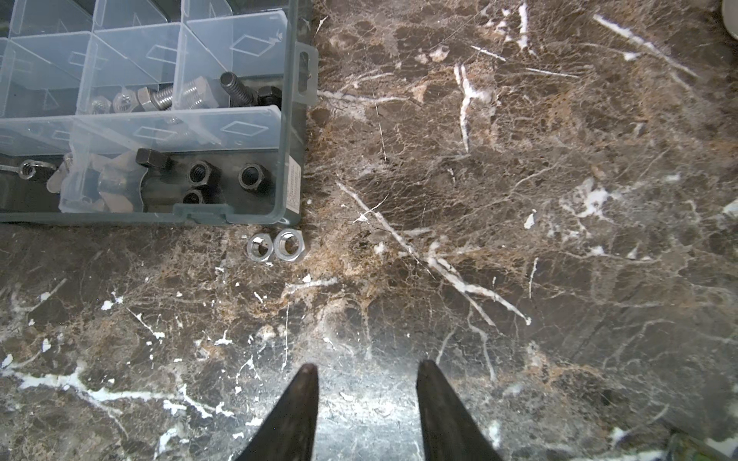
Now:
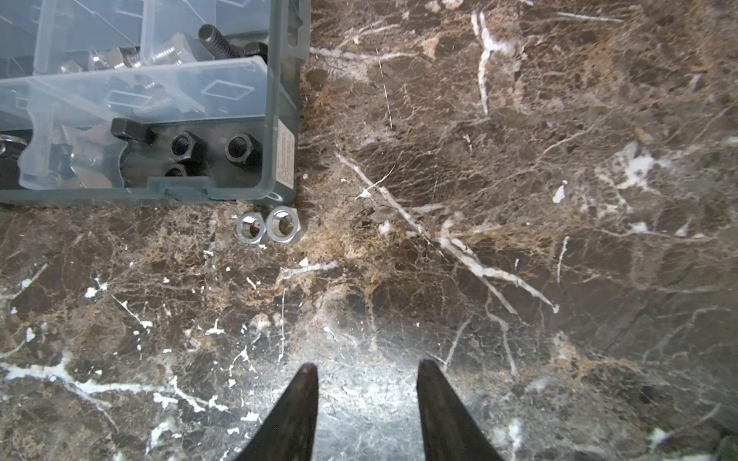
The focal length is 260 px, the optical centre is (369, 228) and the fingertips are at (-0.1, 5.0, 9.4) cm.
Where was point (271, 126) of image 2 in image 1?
[283, 162]
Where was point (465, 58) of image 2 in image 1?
[449, 103]
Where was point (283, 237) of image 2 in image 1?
[288, 256]
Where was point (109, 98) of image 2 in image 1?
[138, 133]
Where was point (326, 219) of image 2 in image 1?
[327, 240]
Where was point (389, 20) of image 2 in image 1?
[384, 69]
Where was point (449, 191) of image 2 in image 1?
[435, 217]
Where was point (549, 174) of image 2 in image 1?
[520, 204]
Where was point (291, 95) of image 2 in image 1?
[298, 131]
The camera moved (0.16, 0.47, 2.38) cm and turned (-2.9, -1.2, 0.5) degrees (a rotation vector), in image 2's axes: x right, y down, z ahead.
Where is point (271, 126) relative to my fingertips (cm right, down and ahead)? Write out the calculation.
Same point in image 1: (283, 162)
Lens distortion: small
With the camera's turn undone = (283, 162) rotated by (2.9, 1.2, -0.5) degrees = (287, 149)
Disparity in y = 149 − 126 = 23 px
Pixels from centre = 149 − 228 = -79 px
Depth = (focal length × move down − pixels from centre × move ahead) ÷ disparity = (260 × 0.47 − (-79) × 2.38) ÷ 23 = (122.2 − (-188.02)) ÷ 23 = 310.22 ÷ 23 = 13.5 cm
Right of the camera ≈ -5.1 cm
Down from the camera ≈ -5.0 cm
Offset = (right, down, depth) − fingertips = (-5.1, -5.0, 13.5) − (-0.1, 5.0, 9.4) = (-5.0, -10.0, 4.1) cm
Between the fingers? no
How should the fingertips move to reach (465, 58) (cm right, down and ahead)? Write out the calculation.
Same point in image 1: (449, 103)
Lens distortion: small
With the camera's turn undone = (449, 103) rotated by (2.9, 1.2, -0.5) degrees = (456, 85)
Disparity in y = 85 − 58 = 27 px
Pixels from centre = 85 − 228 = -143 px
Depth = (focal length × move down − pixels from centre × move ahead) ÷ disparity = (260 × 0.47 − (-143) × 2.38) ÷ 27 = (122.2 − (-340.34)) ÷ 27 = 462.54 ÷ 27 = 17.1 cm
Right of the camera ≈ 6.4 cm
Down from the camera ≈ -10.5 cm
Offset = (right, down, depth) − fingertips = (6.4, -10.5, 17.1) − (-0.1, 5.0, 9.4) = (6.5, -15.5, 7.7) cm
Between the fingers? no
